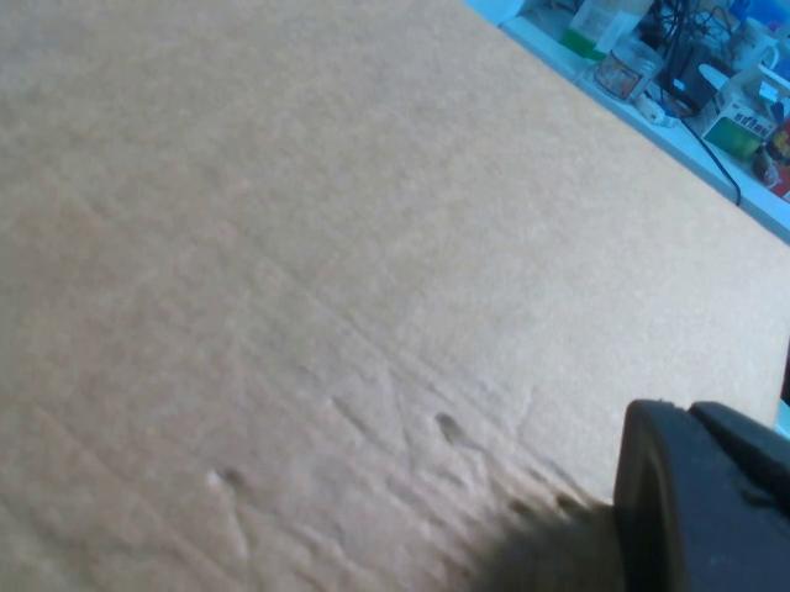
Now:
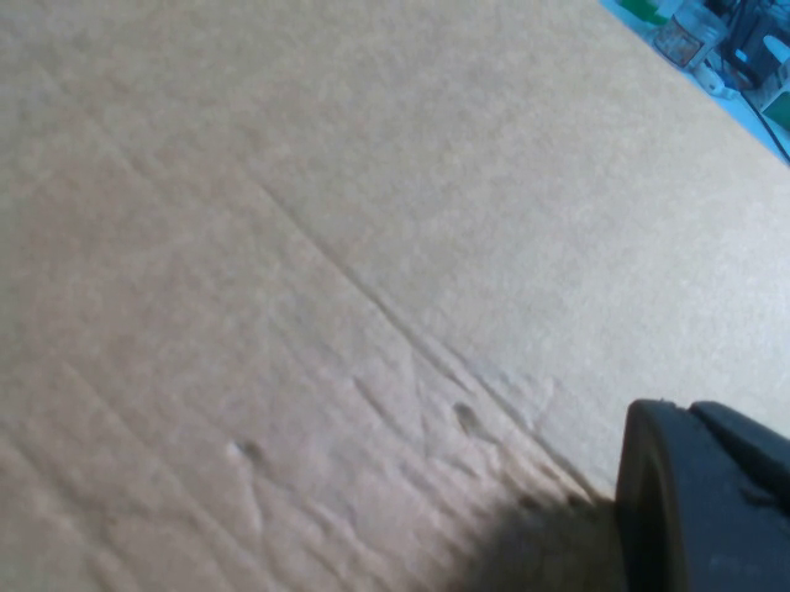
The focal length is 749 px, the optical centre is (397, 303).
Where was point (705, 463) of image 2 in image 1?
on the gripper
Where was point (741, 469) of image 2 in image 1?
on the gripper
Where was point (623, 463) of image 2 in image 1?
on the gripper
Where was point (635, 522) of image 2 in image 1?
on the gripper
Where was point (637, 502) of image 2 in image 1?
on the gripper
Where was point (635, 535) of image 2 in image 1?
on the gripper
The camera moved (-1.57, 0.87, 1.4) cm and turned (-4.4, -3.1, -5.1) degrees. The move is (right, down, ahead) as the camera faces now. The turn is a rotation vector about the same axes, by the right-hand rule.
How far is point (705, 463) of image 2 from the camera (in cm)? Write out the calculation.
In image 1: it moves with the camera, so can't triangulate
Estimated depth ~ 9.6 cm
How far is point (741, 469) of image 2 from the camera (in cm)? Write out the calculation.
In image 1: it moves with the camera, so can't triangulate
Estimated depth ~ 9.5 cm
